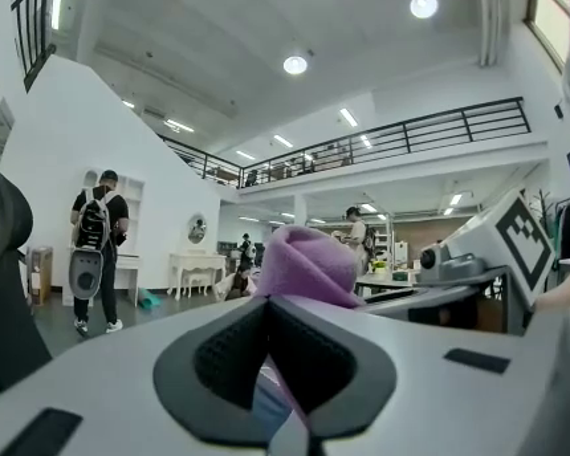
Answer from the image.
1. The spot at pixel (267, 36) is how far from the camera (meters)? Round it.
3.11 m.
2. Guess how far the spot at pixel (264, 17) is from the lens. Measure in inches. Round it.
105 in.
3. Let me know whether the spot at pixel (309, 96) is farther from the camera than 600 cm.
Nope.
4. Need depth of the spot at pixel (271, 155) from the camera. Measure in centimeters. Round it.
801 cm.
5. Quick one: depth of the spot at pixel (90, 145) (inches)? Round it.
71 in.
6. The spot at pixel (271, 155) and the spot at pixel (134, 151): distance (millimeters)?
6227 mm.
